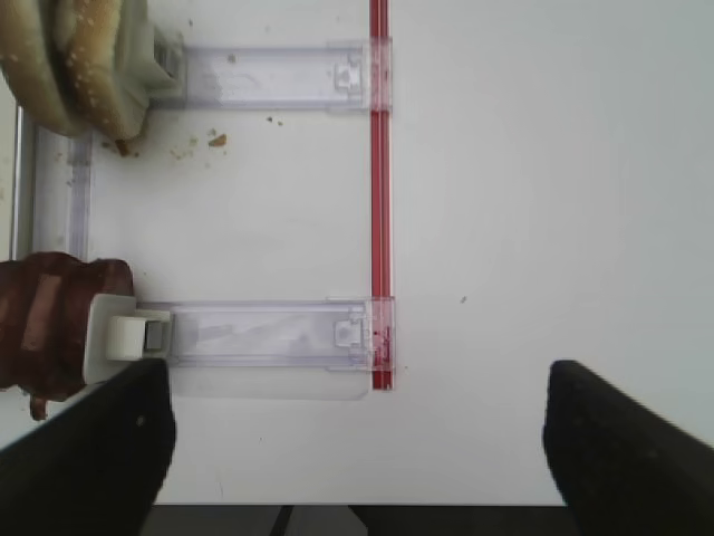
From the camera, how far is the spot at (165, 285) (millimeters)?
Estimated at 293 millimeters.
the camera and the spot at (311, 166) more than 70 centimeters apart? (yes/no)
no
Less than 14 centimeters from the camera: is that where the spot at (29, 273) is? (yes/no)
no
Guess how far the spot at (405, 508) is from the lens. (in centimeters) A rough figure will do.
The spot at (405, 508) sits about 28 centimeters away.
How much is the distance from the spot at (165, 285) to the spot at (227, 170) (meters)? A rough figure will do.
Approximately 0.07 meters.
